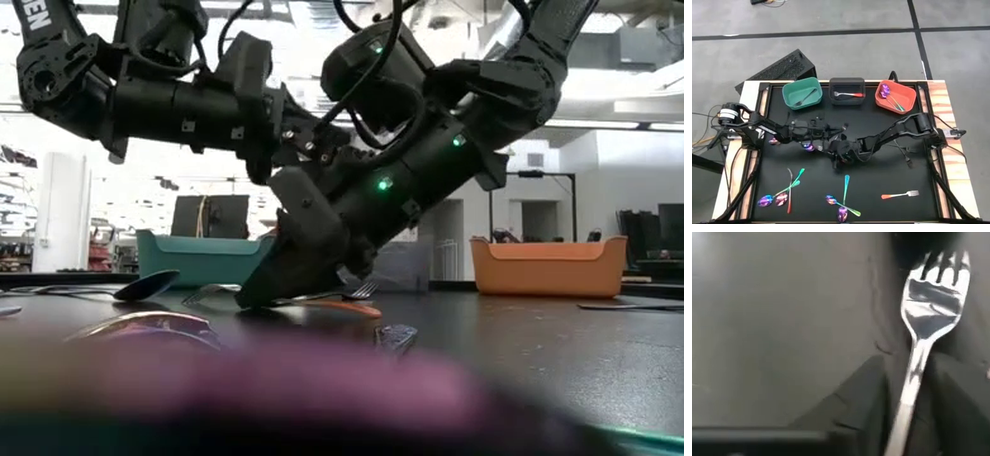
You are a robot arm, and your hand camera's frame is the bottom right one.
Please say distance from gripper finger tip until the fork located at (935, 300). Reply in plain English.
From the fingertips, the distance to the fork located at (935, 300) comes to 0.027 m.
